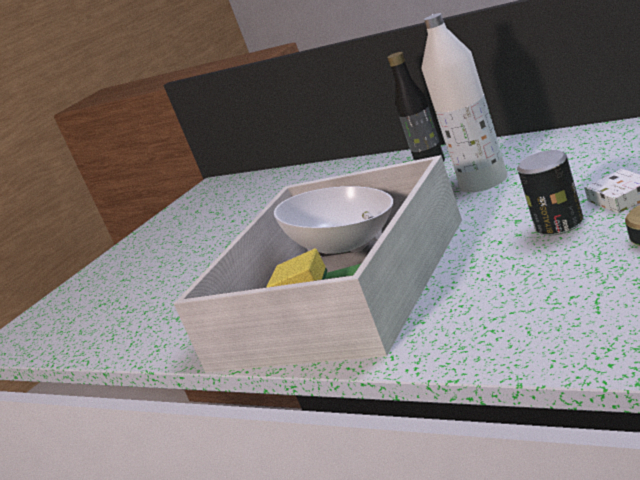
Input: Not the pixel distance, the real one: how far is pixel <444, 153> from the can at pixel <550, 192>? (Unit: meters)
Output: ~0.56 m
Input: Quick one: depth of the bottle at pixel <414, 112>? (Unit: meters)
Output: ~1.82 m
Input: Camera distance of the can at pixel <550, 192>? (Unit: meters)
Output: ~1.37 m
